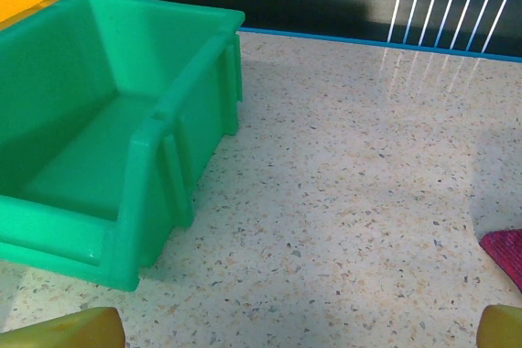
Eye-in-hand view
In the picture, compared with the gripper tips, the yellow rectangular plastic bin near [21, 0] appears higher.
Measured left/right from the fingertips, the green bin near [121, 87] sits 0.144 m left.
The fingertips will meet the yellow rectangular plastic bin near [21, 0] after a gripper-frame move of 0.202 m left, 0.083 m up and 0.226 m forward.
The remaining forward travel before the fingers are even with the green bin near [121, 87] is 0.230 m.
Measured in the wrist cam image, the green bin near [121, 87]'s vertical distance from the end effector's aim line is 0.020 m up.
